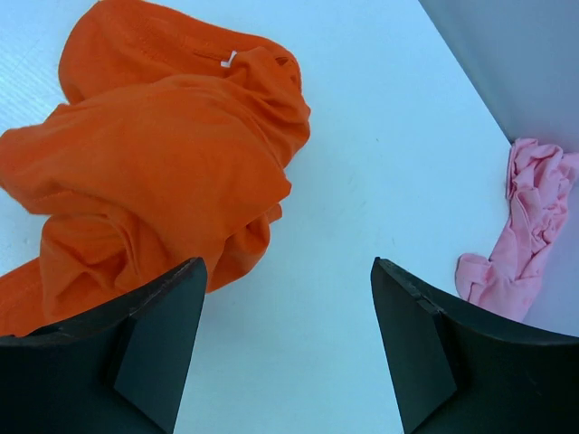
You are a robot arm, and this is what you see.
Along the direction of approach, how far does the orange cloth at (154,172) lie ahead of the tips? 63 mm
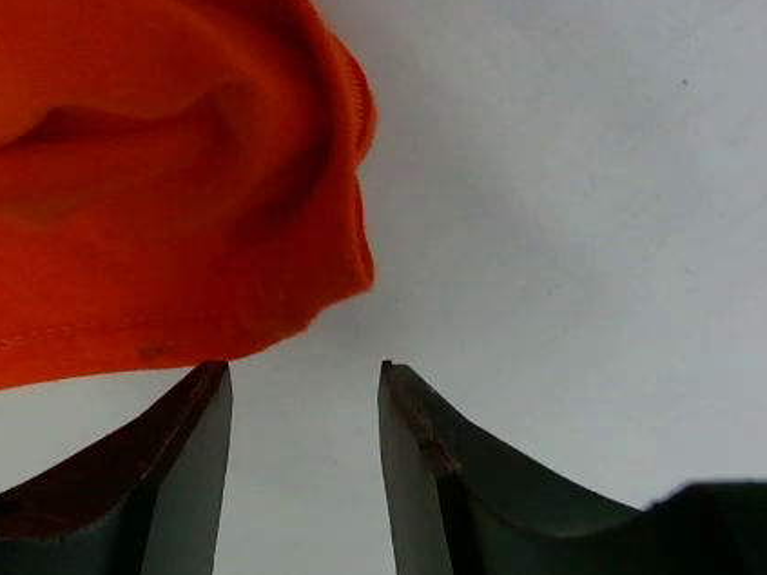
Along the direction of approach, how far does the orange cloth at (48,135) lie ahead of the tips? 15 mm
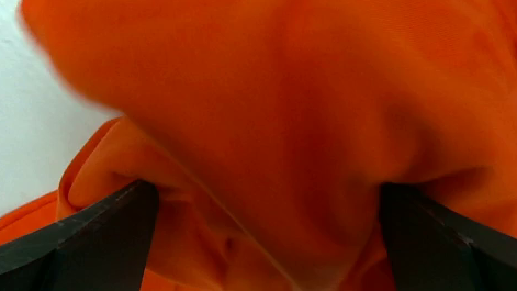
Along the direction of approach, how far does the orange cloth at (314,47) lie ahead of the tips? 13 mm
